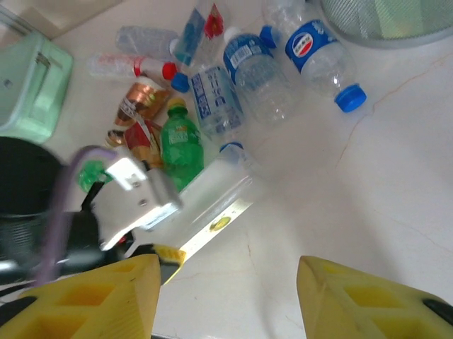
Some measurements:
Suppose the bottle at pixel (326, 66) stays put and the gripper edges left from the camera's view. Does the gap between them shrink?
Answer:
no
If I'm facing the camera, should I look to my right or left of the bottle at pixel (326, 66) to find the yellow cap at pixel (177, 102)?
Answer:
right
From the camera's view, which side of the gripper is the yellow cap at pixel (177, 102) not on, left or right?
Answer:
right
